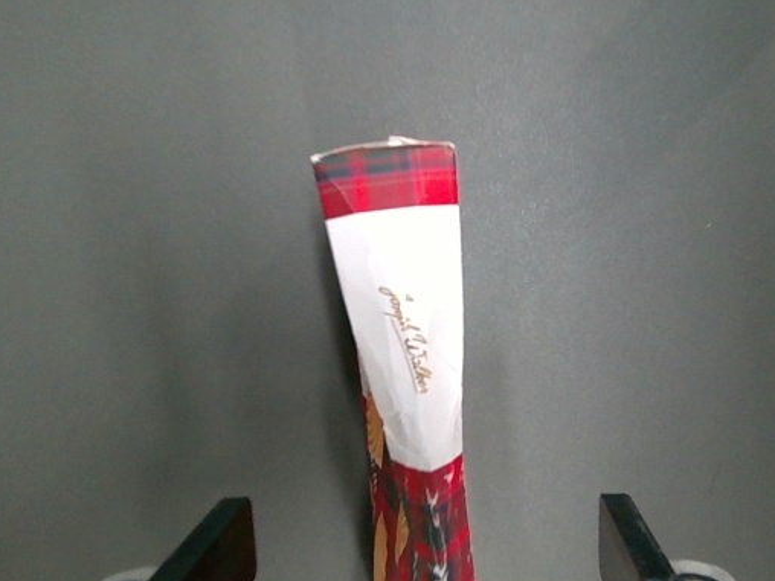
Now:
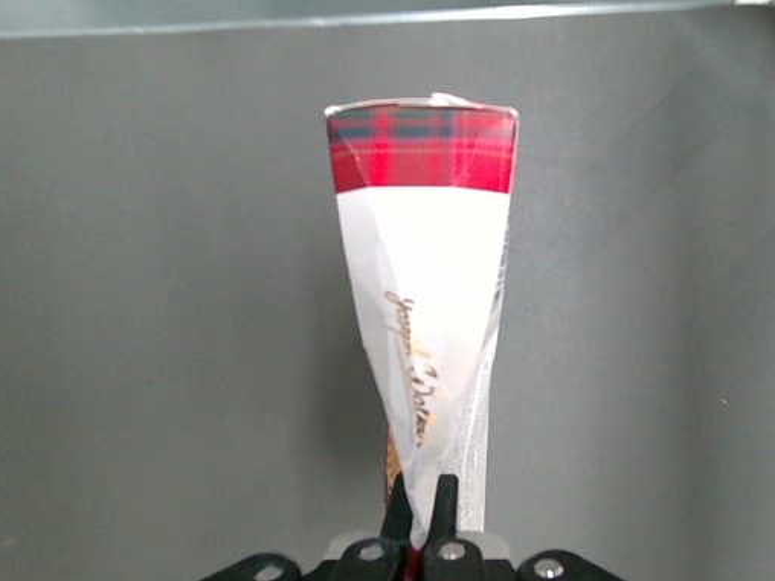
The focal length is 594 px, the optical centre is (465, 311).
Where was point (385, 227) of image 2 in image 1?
moved
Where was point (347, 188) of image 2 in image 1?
moved
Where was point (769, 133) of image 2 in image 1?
out of view
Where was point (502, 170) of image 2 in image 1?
moved
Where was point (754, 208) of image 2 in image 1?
out of view
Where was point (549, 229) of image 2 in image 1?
[535, 156]
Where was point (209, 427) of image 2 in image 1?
out of view
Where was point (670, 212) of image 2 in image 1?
[740, 124]
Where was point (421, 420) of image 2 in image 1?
moved
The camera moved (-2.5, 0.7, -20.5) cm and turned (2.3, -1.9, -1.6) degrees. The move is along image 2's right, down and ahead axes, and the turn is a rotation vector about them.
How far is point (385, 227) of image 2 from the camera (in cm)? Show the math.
Match in image 1: it moved, so can't triangulate
Depth ≈ 13.0 cm
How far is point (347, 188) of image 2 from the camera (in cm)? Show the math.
Match in image 1: it moved, so can't triangulate
Depth ≈ 13.4 cm
